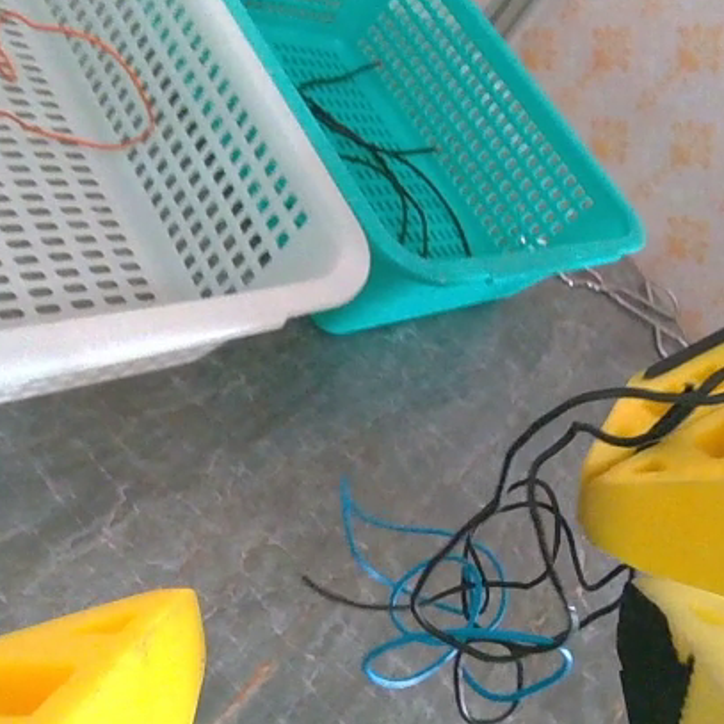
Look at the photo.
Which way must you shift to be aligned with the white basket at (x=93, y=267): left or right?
I'd say left.
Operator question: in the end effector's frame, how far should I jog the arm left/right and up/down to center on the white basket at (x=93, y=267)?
Shift 15.7 cm to the left and 3.7 cm down.
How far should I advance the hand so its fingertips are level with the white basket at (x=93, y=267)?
Estimated 25.6 cm.
